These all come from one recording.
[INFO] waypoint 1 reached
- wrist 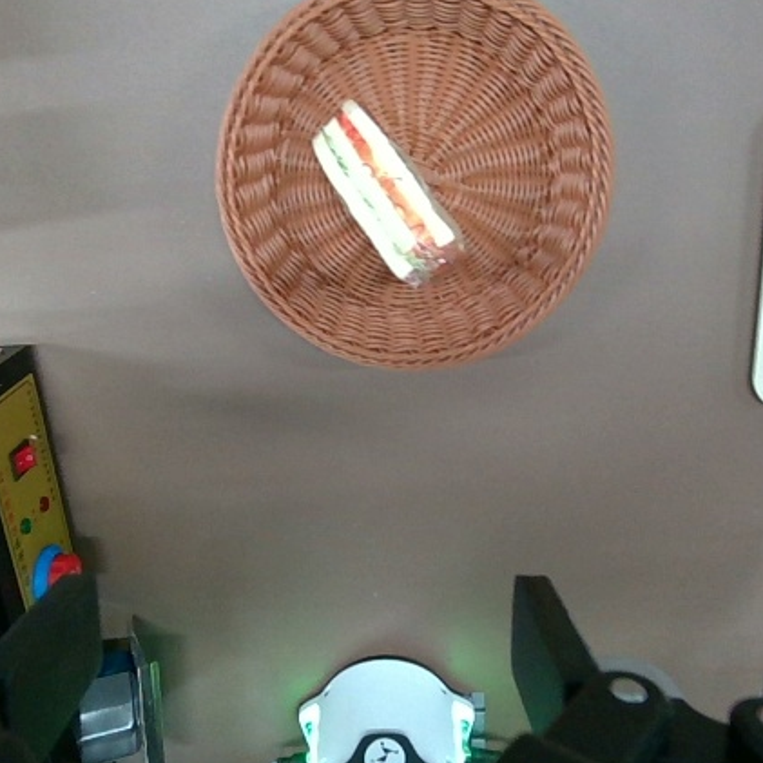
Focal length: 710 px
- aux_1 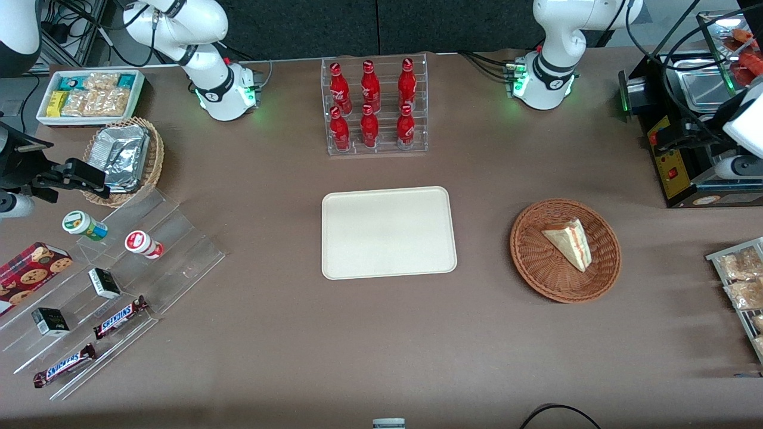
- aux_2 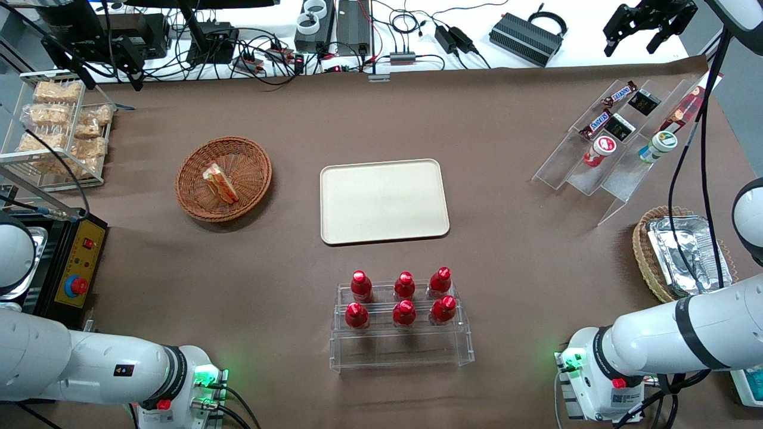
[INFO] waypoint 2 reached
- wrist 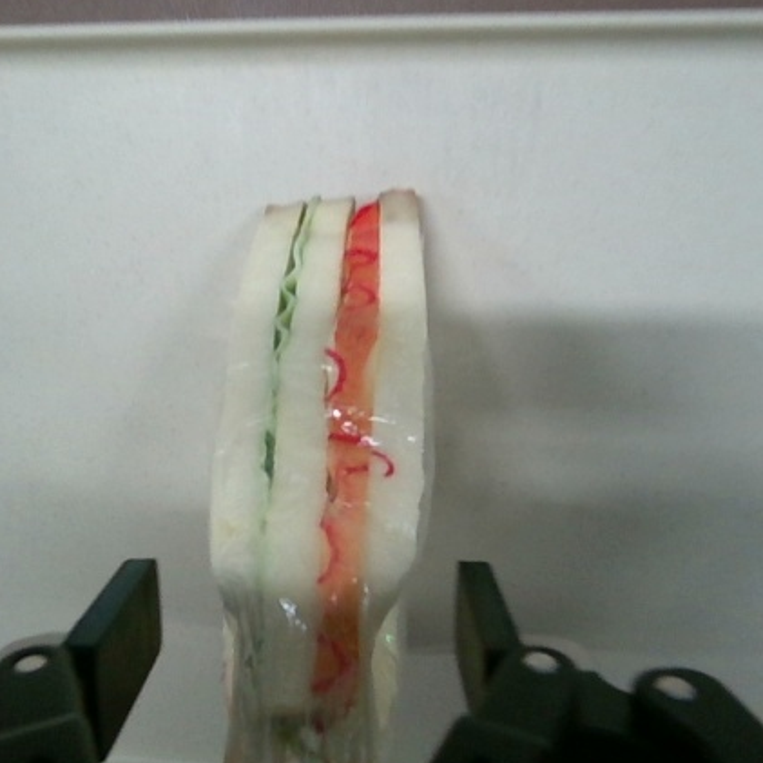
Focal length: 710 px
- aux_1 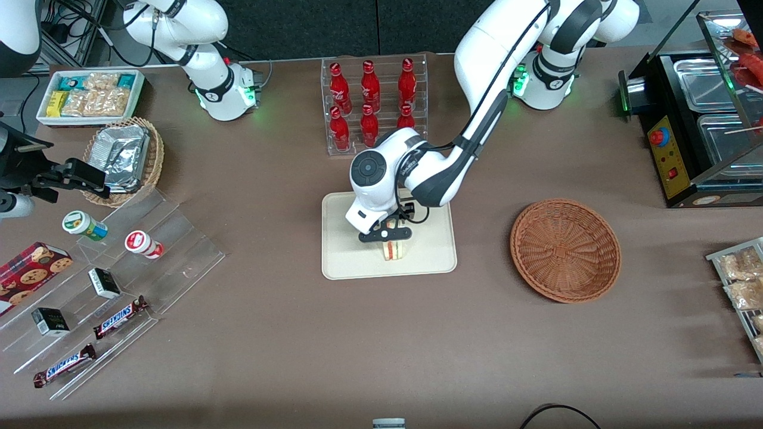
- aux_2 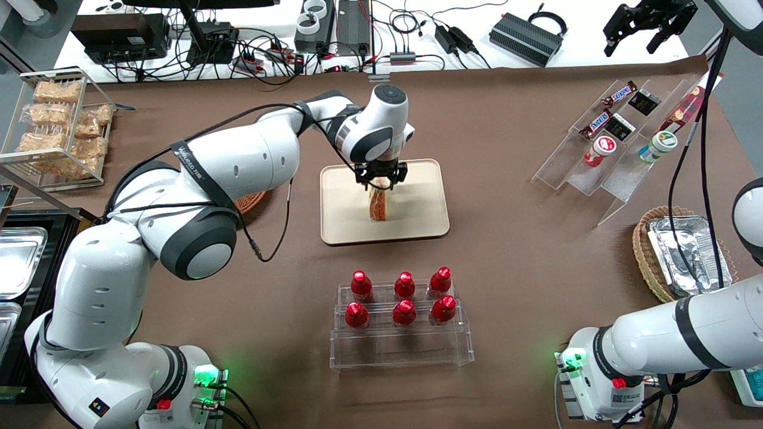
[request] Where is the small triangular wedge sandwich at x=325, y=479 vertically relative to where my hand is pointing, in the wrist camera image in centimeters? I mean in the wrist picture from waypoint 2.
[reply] 3.1 cm up
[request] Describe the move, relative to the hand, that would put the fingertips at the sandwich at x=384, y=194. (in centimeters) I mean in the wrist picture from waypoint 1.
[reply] 2.9 cm right, 11.2 cm up, 34.7 cm forward
